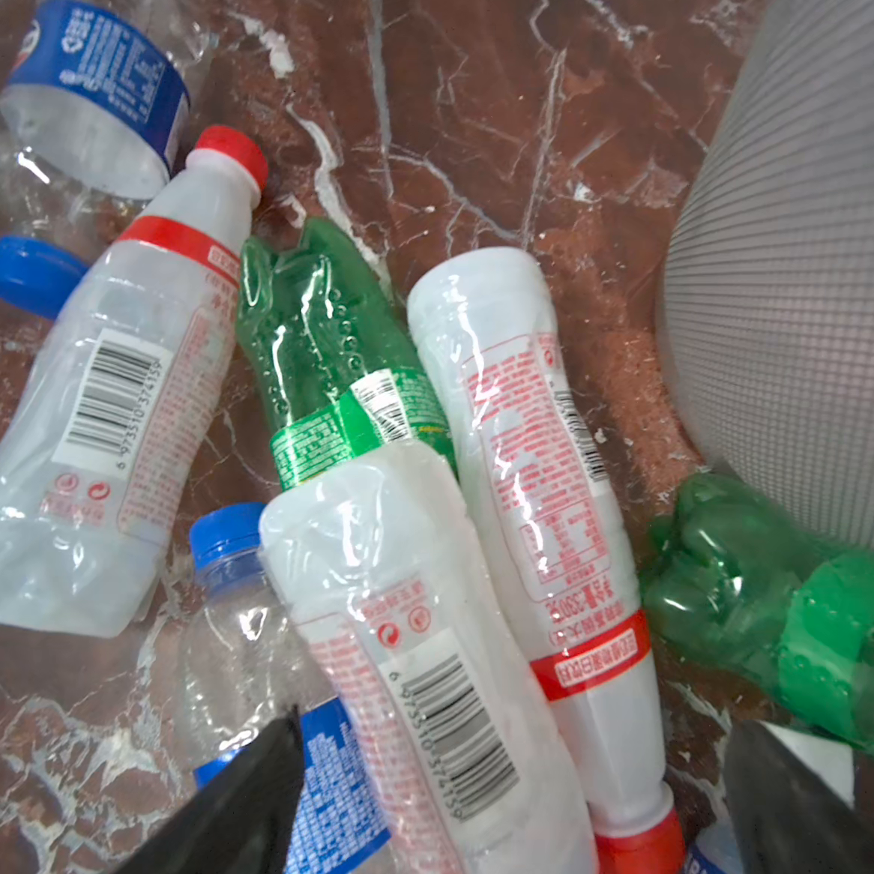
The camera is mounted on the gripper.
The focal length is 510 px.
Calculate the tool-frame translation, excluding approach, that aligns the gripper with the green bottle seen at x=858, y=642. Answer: right 0.109 m, down 0.031 m
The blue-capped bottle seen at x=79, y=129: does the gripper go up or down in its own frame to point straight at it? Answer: up
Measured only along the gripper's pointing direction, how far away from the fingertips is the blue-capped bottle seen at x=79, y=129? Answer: 0.174 m
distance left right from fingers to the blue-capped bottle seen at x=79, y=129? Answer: left 0.167 m
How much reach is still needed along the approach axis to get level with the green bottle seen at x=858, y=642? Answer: 0.052 m
